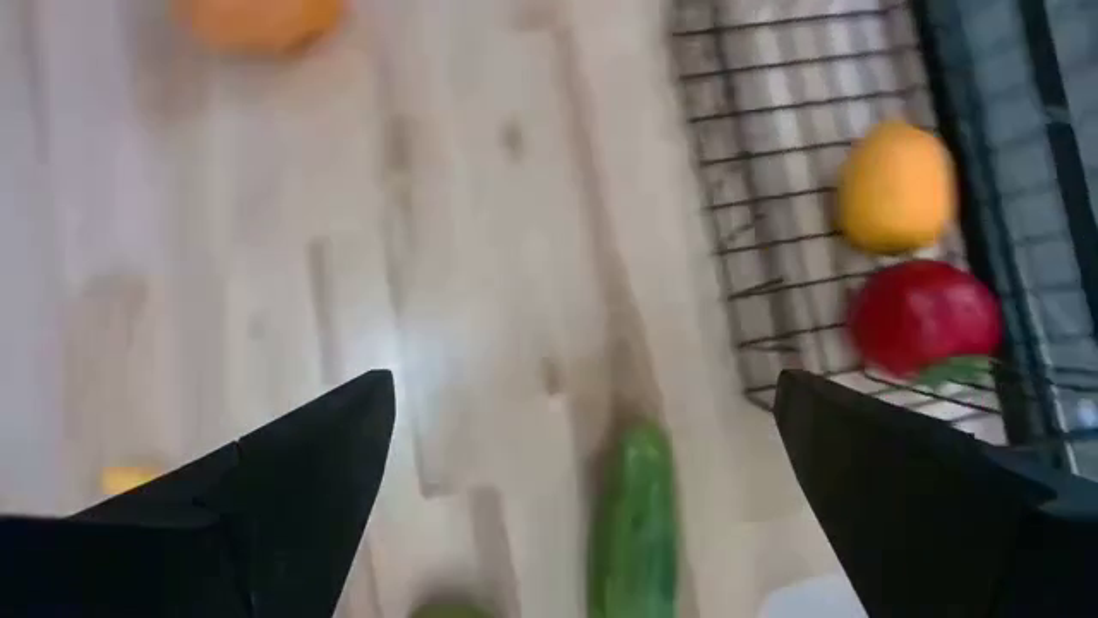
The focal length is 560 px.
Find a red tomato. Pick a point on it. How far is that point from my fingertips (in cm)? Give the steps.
Where the fingertips would meet: at (598, 399), depth ≈ 10.9 cm
Red tomato: at (923, 320), depth ≈ 28.3 cm
Ahead = object depth − fingertip depth = 28.3 − 10.9 = 17.4 cm
Right of the fingertips ≈ 18.5 cm
Down from the fingertips ≈ -1.1 cm
Total distance = √(ahead² + right² + down²) = √(17.4² + 18.5² + (-1.1)²) = 25.4 cm
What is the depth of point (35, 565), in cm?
3.9
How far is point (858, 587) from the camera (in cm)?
8.8
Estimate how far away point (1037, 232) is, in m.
0.330
